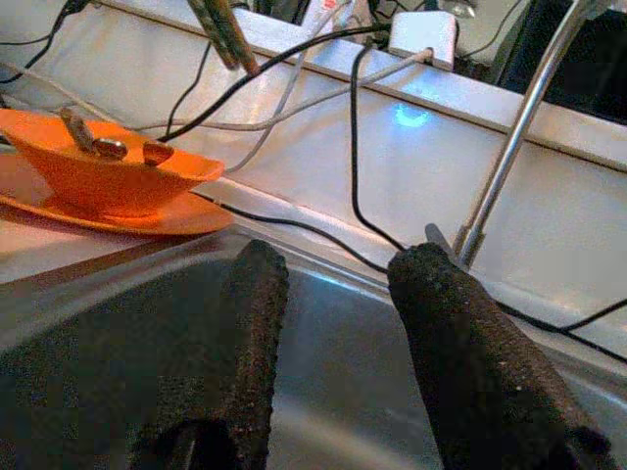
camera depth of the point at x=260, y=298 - 3.1 in
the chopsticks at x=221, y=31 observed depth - 6.6 in
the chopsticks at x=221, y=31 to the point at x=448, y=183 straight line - 13.8 in
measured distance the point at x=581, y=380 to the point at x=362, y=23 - 17.5 in
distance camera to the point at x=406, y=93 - 17.3 in
